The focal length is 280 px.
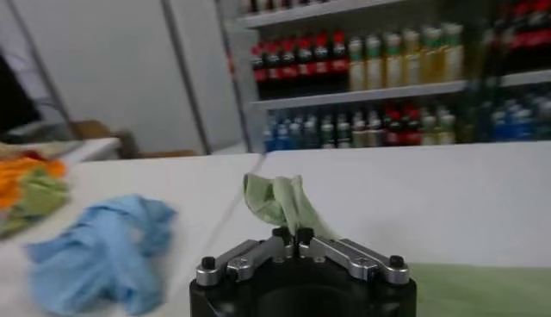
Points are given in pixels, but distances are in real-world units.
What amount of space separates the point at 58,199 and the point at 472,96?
134.6 cm

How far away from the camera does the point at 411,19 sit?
1315 mm

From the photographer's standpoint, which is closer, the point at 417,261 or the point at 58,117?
the point at 417,261

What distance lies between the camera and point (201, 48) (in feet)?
6.26

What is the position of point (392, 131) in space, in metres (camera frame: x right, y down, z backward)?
(0.520, -0.141, -1.265)

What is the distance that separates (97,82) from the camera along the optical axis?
219.6 cm

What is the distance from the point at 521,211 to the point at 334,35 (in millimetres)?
1011

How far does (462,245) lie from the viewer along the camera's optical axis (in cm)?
34.3

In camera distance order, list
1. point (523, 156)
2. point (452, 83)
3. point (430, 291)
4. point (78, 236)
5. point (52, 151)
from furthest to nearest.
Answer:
point (452, 83), point (52, 151), point (523, 156), point (78, 236), point (430, 291)

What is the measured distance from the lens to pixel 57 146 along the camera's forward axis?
1.00 m

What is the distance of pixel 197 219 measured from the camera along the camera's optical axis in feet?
1.57

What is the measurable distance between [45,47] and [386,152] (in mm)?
2675

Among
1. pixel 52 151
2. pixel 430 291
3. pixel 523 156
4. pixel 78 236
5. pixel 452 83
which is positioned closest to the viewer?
pixel 430 291

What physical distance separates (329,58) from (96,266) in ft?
3.68

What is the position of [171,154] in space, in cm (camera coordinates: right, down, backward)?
(-87.0, -7.1, -237.5)

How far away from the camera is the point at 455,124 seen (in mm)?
1217

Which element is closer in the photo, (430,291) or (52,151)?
(430,291)

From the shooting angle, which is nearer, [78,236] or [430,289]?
[430,289]

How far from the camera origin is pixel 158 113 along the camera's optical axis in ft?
7.29

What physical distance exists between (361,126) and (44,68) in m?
2.49

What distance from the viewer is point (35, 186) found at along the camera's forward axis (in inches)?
22.50

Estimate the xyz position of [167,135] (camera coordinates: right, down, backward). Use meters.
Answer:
(-0.881, -0.223, -2.308)

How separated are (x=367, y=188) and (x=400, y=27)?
3.886 feet
